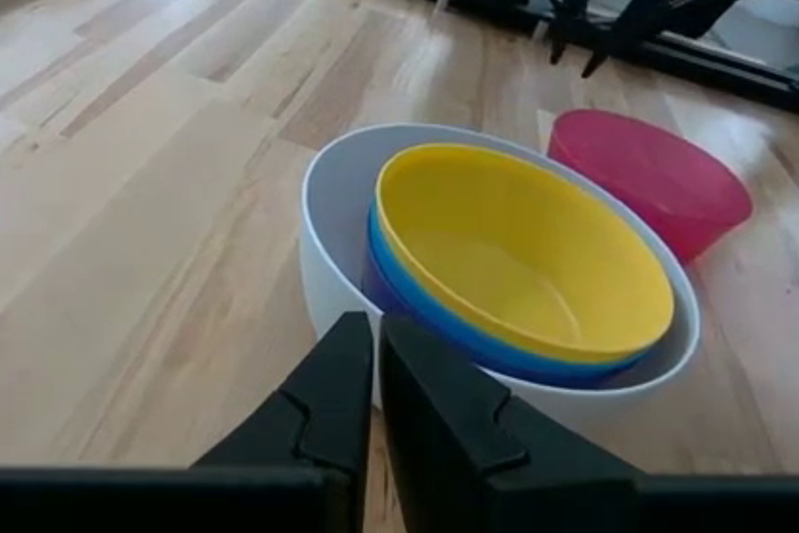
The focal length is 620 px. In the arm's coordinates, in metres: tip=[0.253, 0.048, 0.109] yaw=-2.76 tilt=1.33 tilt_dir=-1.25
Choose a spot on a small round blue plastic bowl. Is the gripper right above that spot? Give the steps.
Small round blue plastic bowl: pixel (390, 287)
Going straight down, the gripper lands: below the image
Error right in the image: about 0.025 m
Error up in the image: about 0.090 m
Image right, in the arm's axes = (cos(yaw), sin(yaw)) = (cos(-2.76), sin(-2.76)) = (-0.928, -0.372)
Image up, in the arm's axes = (-sin(yaw), cos(yaw)) = (0.372, -0.928)
Move = error right * image right + error up * image up = 0.025 * (-0.928, -0.372) + 0.090 * (0.372, -0.928) = (0.010, -0.093) m
Target = tip + move = (0.253, 0.048) + (0.010, -0.093) = (0.263, -0.045) m
Distance to move = sqrt(0.010^2 + (-0.093)^2) = 0.094 m
Lined up (within 0.02 m)? 0.094 >= 0.02, so no
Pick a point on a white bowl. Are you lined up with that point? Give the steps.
White bowl: pixel (341, 178)
Going straight down, the gripper lands: below the image
Error right in the image: about 0.008 m
Error up in the image: about 0.156 m
Image right, in the arm's axes = (cos(yaw), sin(yaw)) = (cos(-2.76), sin(-2.76)) = (-0.928, -0.372)
Image up, in the arm's axes = (-sin(yaw), cos(yaw)) = (0.372, -0.928)
Move = error right * image right + error up * image up = 0.008 * (-0.928, -0.372) + 0.156 * (0.372, -0.928) = (0.051, -0.148) m
Target = tip + move = (0.253, 0.048) + (0.051, -0.148) = (0.304, -0.100) m
Distance to move = sqrt(0.051^2 + (-0.148)^2) = 0.157 m
Lined up (within 0.02 m)? 0.157 >= 0.02, so no
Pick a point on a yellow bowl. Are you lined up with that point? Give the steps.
Yellow bowl: pixel (515, 247)
Going straight down, the gripper lands: below the image
Error right in the image: about 0.101 m
Error up in the image: about 0.168 m
Image right, in the arm's axes = (cos(yaw), sin(yaw)) = (cos(-2.76), sin(-2.76)) = (-0.928, -0.372)
Image up, in the arm's axes = (-sin(yaw), cos(yaw)) = (0.372, -0.928)
Move = error right * image right + error up * image up = 0.101 * (-0.928, -0.372) + 0.168 * (0.372, -0.928) = (-0.031, -0.193) m
Target = tip + move = (0.253, 0.048) + (-0.031, -0.193) = (0.222, -0.145) m
Distance to move = sqrt((-0.031)^2 + (-0.193)^2) = 0.195 m
Lined up (within 0.02 m)? 0.195 >= 0.02, so no
